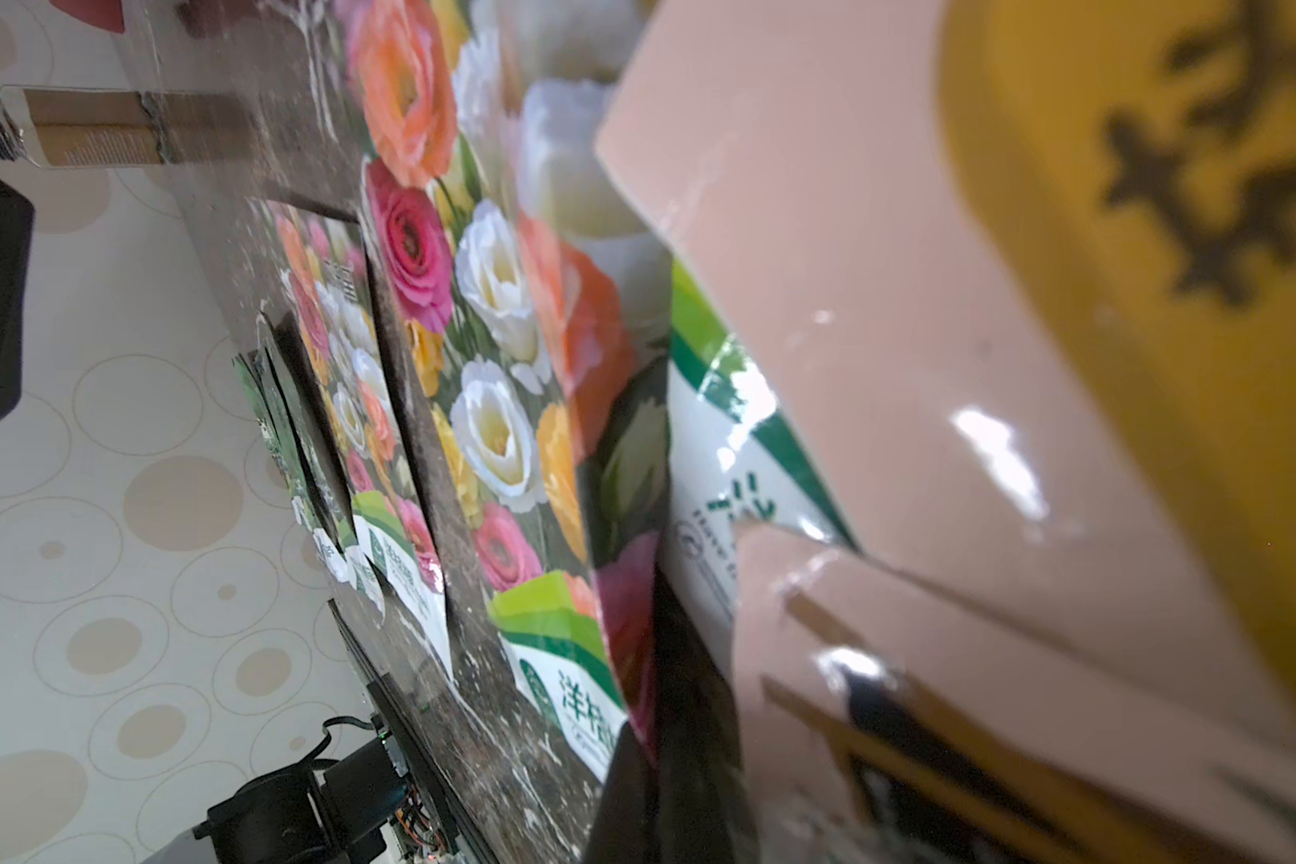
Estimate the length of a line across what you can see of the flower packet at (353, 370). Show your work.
Real size ≈ 19.6 cm
Edges: (305, 211), (442, 665)
Apparent size = sqrt((442 - 305)^2 + (665 - 211)^2) = 474 px
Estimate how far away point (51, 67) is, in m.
0.532
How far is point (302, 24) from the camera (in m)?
0.133
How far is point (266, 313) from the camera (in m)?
0.330
